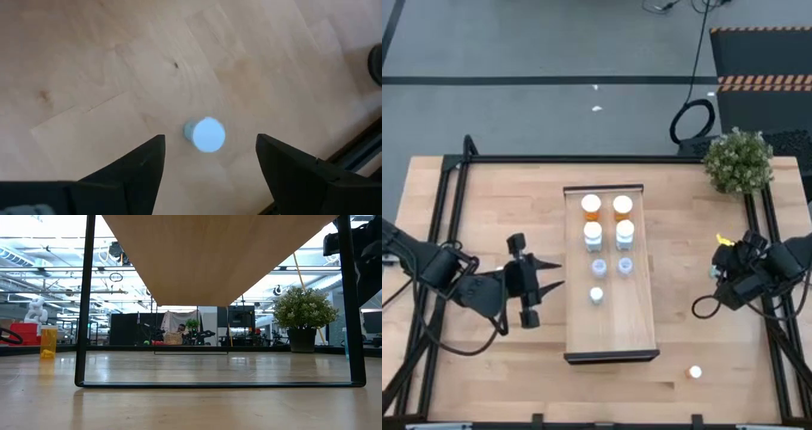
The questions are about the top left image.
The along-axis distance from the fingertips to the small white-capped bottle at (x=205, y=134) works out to 3.4cm.
